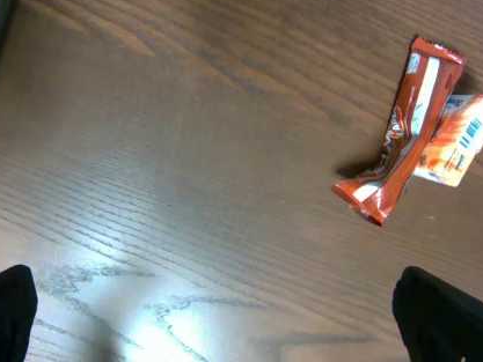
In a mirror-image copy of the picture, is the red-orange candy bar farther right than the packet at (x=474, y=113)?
yes

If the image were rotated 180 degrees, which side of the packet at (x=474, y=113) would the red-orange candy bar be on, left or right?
right

